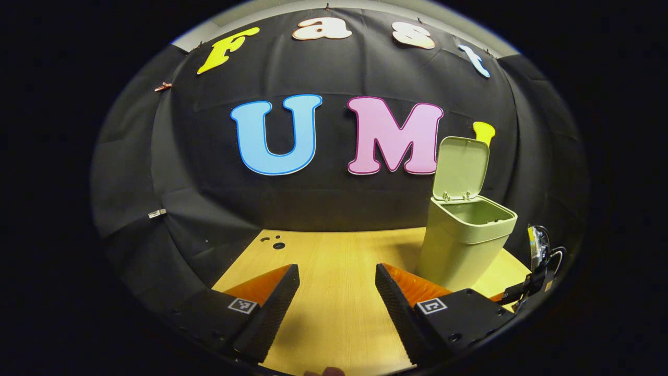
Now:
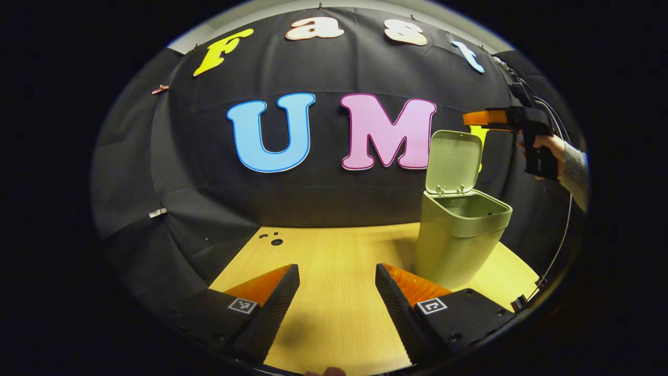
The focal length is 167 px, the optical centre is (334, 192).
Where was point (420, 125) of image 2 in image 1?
[427, 130]
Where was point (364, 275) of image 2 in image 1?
[367, 279]
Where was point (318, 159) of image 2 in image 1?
[323, 162]
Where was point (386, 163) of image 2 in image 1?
[392, 168]
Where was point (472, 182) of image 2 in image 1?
[477, 188]
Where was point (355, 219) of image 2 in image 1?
[359, 223]
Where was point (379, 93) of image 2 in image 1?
[386, 97]
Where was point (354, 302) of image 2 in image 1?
[358, 307]
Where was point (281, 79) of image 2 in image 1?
[287, 80]
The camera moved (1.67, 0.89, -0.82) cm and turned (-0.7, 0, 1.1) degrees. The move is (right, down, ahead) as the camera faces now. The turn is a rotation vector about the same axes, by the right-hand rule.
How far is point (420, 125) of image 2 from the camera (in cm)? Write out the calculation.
Same point in image 1: (427, 130)
Lens distortion: too large to triangulate
Depth by eye ~ 49.4 cm
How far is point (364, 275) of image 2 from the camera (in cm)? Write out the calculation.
Same point in image 1: (367, 279)
Lens distortion: too large to triangulate
Depth by eye ~ 44.6 cm
